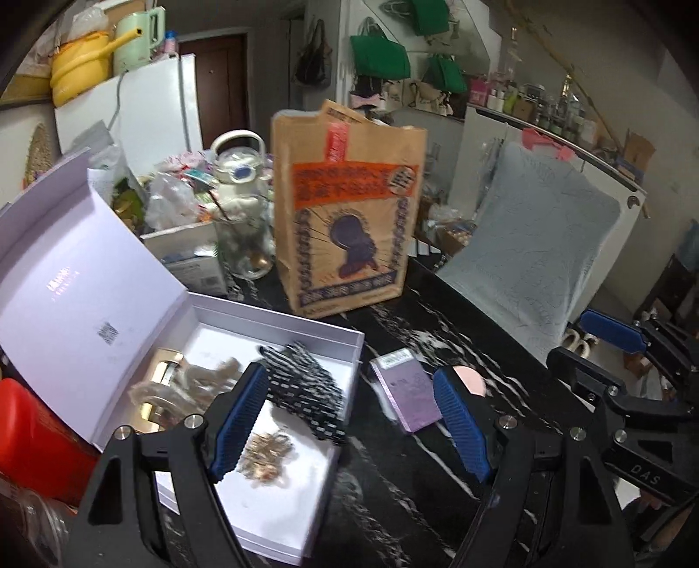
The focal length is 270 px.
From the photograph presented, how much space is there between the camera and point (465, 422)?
3.08 inches

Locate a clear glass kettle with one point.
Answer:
(243, 206)

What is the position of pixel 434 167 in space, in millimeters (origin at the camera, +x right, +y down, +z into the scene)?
(714, -1063, 1964)

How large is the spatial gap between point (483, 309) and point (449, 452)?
59.9 cm

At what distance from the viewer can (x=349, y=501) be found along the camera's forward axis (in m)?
0.193

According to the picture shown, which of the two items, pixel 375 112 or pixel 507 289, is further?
pixel 375 112

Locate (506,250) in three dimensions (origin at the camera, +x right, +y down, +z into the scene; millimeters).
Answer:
(487, -141, 718)

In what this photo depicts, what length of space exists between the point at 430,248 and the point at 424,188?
0.553 metres

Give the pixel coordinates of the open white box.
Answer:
(278, 319)

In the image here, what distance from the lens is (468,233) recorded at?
1.502 metres

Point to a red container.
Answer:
(26,433)

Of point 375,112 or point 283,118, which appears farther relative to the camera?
point 375,112

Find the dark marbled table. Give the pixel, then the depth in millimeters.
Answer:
(393, 503), 192 millimeters

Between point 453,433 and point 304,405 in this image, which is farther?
point 304,405

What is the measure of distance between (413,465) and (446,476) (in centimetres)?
3.7

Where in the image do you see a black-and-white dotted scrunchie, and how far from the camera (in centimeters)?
(306,385), 22.7 centimeters

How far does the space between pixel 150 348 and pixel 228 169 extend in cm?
29.9

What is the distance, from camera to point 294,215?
239 millimetres

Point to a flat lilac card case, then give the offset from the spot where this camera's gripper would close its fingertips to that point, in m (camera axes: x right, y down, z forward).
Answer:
[404,389], offset (0.059, 0.063, 0.133)

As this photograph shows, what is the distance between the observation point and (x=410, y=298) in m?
0.384

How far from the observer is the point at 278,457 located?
209 mm

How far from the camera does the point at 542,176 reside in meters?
0.599

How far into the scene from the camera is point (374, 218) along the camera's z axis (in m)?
0.282
